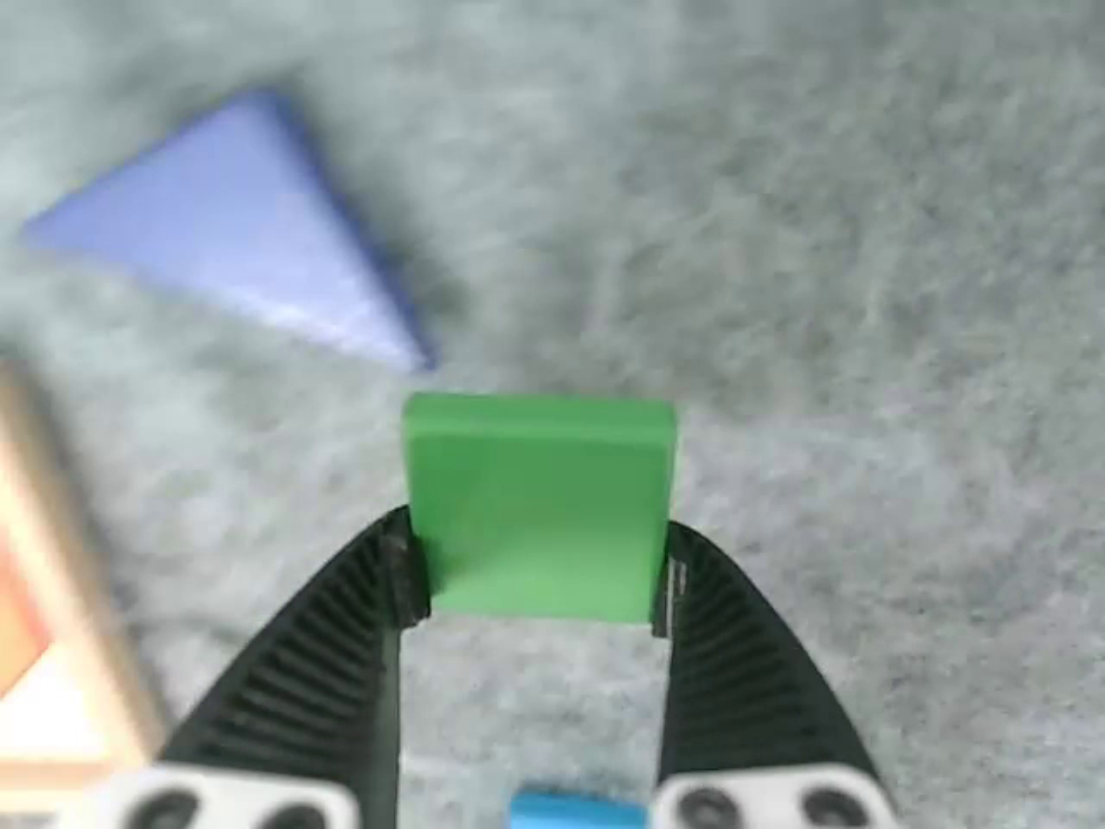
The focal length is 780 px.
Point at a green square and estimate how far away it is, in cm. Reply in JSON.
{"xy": [539, 493], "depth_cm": 10.4}
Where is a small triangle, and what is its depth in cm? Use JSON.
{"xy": [228, 216], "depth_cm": 11.6}
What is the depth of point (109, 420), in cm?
14.6
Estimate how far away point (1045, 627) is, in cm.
16.2
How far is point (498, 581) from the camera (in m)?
0.114
